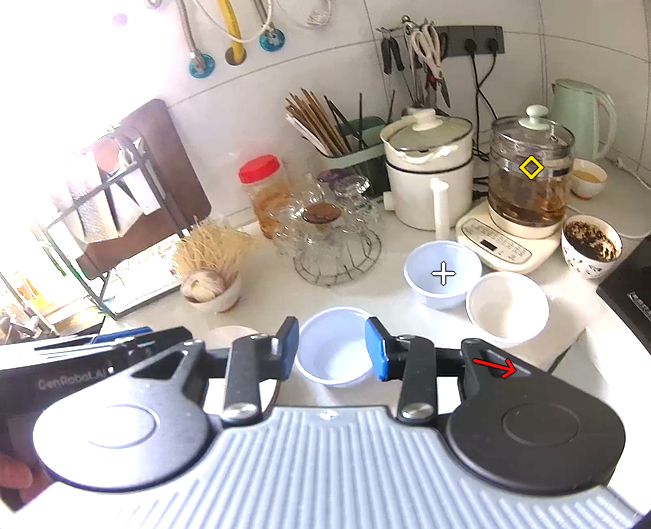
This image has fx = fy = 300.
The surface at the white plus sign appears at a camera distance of 47.1cm.
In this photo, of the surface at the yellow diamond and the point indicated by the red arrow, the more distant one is the surface at the yellow diamond.
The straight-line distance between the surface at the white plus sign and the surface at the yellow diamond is 22.4cm.
